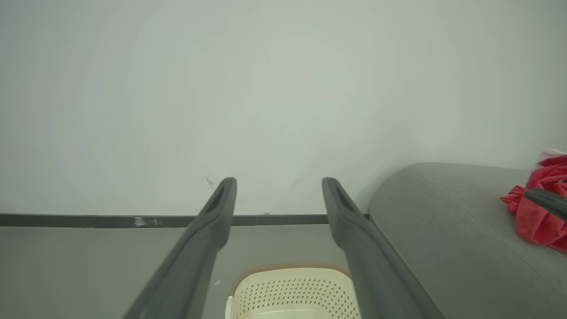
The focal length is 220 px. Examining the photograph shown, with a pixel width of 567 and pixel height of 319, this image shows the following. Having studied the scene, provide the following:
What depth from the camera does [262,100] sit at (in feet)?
1.635

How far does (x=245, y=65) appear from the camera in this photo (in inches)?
17.68

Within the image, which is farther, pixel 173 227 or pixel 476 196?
pixel 173 227

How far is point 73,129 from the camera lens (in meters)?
0.448

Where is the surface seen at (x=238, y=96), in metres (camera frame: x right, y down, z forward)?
(-0.096, -0.127, 0.483)

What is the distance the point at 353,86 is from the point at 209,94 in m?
0.334

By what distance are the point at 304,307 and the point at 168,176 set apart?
18.35 inches

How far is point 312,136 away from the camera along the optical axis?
58.2 cm

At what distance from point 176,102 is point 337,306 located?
0.580 meters

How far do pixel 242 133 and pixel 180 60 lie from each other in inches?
7.99

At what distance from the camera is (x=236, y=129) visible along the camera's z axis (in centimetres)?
52.6

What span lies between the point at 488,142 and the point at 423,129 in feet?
1.032

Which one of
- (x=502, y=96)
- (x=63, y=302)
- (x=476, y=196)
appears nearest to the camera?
(x=63, y=302)

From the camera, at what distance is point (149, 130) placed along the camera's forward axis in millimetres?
484

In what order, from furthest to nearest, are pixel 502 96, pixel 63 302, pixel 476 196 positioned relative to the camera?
pixel 502 96 > pixel 476 196 > pixel 63 302

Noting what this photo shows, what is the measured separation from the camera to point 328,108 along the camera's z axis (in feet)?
1.789

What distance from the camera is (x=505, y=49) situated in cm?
53.7

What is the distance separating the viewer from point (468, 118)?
652 mm

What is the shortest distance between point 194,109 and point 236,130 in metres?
0.105

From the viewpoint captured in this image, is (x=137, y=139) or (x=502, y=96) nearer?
(x=137, y=139)

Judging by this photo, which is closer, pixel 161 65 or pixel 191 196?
pixel 161 65

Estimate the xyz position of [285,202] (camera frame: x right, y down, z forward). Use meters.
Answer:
(0.011, 0.157, 0.703)

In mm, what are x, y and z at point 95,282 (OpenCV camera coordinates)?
(-413, 286, 459)
